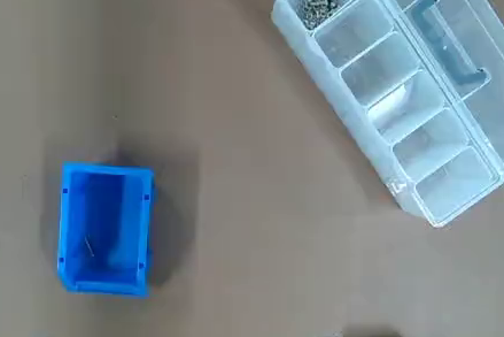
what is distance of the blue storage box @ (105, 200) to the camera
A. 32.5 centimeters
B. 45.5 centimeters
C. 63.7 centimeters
C.

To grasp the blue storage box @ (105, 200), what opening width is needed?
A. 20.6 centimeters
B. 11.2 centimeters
B.

